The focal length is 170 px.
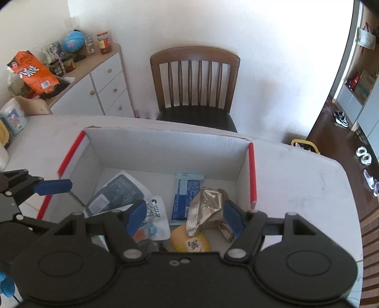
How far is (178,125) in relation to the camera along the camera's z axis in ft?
1.38

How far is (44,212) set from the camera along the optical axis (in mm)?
179

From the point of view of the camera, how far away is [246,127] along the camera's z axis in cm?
115.0

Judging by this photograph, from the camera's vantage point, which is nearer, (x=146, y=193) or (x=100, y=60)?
(x=146, y=193)

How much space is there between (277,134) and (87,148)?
3.905 feet

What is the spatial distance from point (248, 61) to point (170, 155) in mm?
808

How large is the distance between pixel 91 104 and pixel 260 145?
0.78 metres

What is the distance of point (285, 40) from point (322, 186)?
2.519ft

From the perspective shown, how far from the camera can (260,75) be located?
0.83 meters

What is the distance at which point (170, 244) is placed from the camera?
0.811ft

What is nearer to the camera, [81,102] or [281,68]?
[81,102]

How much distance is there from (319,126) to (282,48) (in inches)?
56.51

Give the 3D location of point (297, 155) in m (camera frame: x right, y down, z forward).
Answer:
(0.264, -0.015, 0.357)

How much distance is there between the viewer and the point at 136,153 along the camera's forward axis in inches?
11.65

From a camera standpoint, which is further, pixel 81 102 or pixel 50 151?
pixel 81 102

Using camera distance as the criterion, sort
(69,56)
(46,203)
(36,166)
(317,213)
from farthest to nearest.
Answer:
(69,56) > (36,166) > (317,213) > (46,203)

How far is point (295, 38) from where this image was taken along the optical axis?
59.4 centimetres

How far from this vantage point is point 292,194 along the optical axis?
299 mm

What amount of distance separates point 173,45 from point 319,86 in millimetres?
875

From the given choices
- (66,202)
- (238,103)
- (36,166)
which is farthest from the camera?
(238,103)

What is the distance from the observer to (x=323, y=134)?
1526mm

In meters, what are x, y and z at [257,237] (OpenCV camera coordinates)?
(0.031, 0.032, 0.066)

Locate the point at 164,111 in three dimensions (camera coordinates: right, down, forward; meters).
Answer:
(-0.122, -0.296, 0.996)
